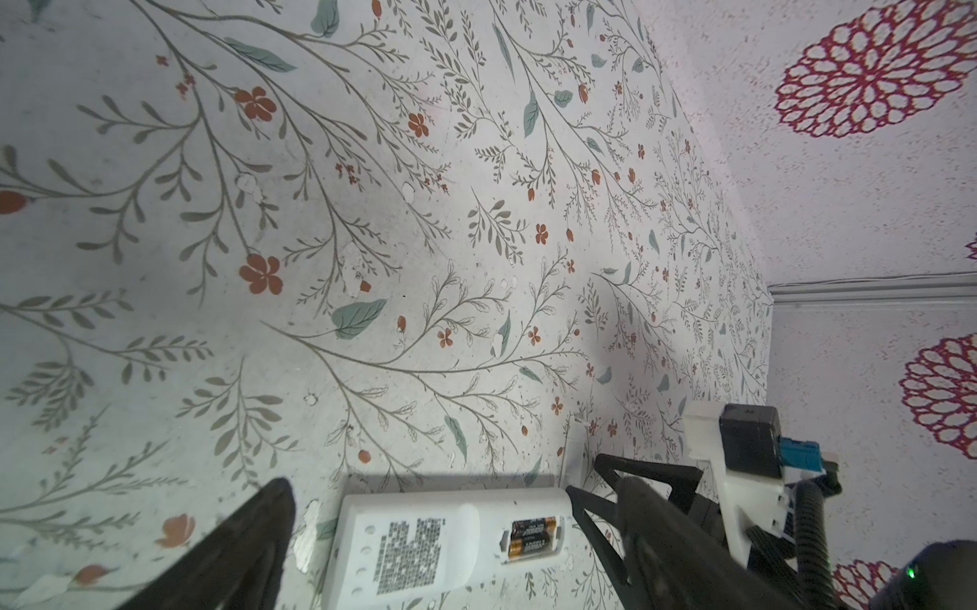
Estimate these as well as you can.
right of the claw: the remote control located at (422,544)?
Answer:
No.
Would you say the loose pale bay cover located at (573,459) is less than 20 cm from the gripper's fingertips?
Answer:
No.
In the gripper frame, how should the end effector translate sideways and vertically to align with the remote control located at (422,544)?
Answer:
Left 0.02 m and down 0.11 m.
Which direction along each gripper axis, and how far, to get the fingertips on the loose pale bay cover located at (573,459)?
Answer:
Right 0.10 m, down 0.16 m and forward 0.15 m.
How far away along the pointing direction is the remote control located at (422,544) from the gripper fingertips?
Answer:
0.05 m.
